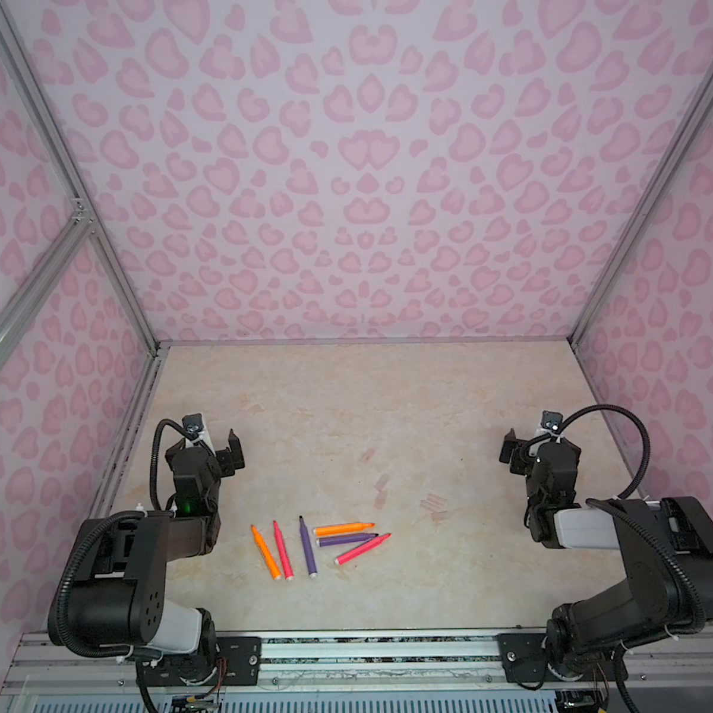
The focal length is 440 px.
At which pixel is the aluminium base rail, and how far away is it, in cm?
(446, 662), 76.2 cm
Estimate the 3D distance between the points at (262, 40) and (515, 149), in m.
0.511
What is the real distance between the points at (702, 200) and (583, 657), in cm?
84.8
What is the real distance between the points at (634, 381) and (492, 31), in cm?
79.2
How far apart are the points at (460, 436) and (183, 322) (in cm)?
78.6
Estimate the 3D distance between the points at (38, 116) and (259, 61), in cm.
40.9
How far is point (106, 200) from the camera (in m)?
0.949
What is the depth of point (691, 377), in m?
0.884
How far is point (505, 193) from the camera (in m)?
0.955
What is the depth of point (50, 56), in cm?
75.6
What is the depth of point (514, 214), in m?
0.989
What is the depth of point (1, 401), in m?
0.744
